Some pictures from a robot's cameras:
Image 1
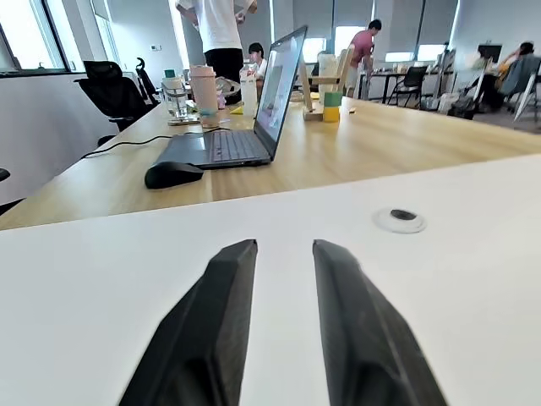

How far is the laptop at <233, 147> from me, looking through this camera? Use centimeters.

58.8

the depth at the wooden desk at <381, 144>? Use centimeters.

60.9

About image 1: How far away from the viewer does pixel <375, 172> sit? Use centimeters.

45.9

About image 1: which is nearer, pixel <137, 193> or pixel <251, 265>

pixel <251, 265>

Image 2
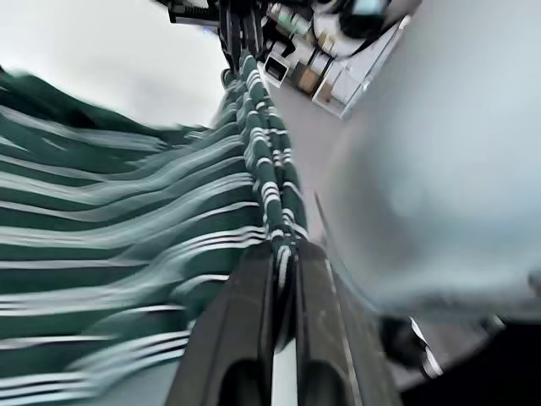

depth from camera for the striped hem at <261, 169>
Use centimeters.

10.6

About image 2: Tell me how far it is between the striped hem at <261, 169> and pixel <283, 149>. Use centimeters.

1.5

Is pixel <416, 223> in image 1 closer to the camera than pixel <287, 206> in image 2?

nope

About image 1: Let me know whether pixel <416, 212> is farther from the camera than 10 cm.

yep

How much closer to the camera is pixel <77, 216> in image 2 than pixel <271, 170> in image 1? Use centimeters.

32.6

